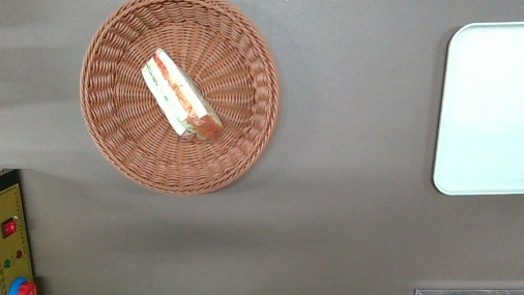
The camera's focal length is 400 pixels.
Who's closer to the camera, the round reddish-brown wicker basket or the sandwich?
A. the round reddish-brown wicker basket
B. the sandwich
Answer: B. the sandwich
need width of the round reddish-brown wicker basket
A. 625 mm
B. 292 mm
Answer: B. 292 mm
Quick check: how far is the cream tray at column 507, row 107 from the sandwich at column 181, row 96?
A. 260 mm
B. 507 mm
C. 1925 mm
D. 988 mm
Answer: B. 507 mm
